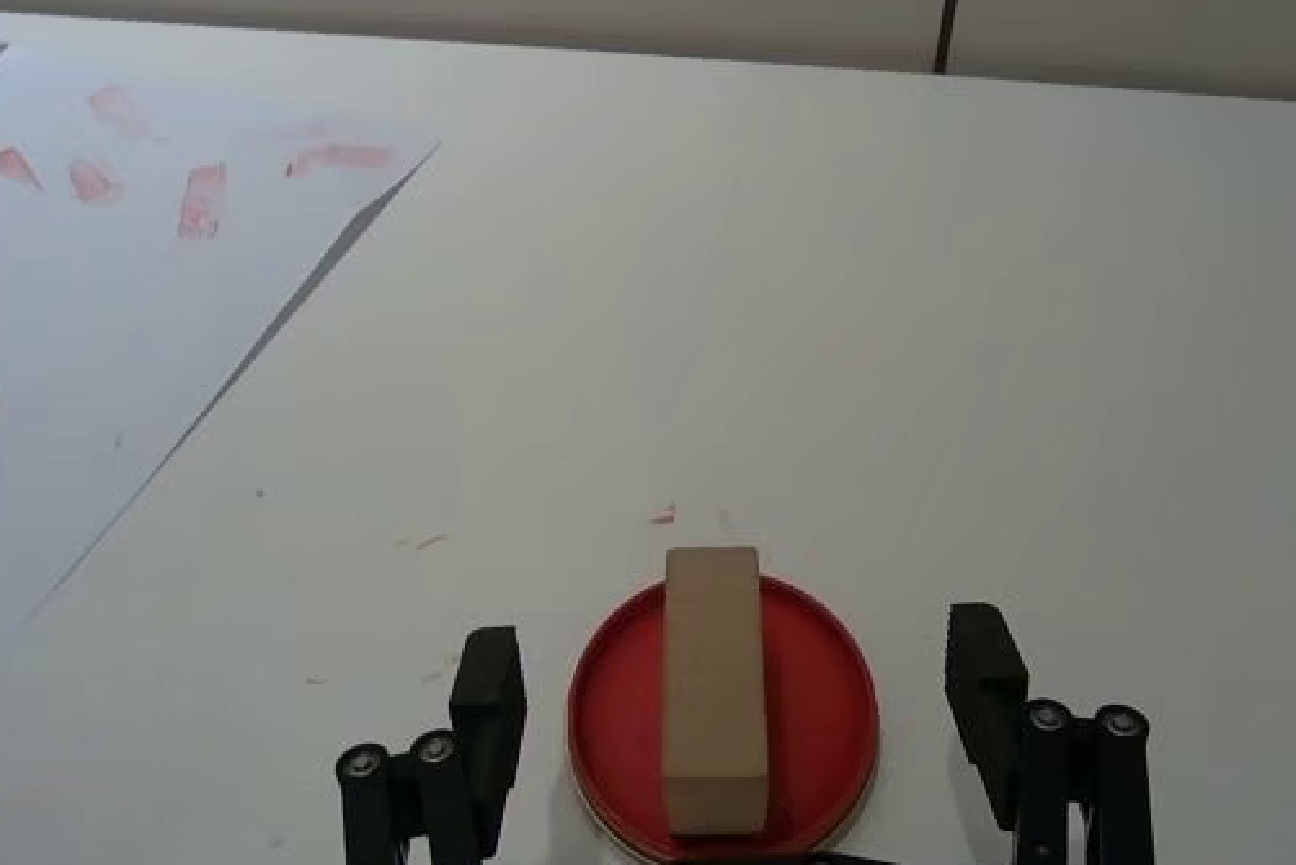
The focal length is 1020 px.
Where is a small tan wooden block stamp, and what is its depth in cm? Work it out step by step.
Position in the image: (711, 690)
Edge pixels: (716, 548), (716, 835)
Size in the image = 835 - 548 = 287 px
True size: about 5.3 cm
Depth = focal length * true size / size in the image = 1020 * 5.3 / 287 = 18.8 cm
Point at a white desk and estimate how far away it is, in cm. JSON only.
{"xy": [1098, 336], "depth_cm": 29.1}
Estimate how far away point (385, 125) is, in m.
0.352
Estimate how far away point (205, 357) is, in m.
0.282
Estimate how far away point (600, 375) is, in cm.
27.9
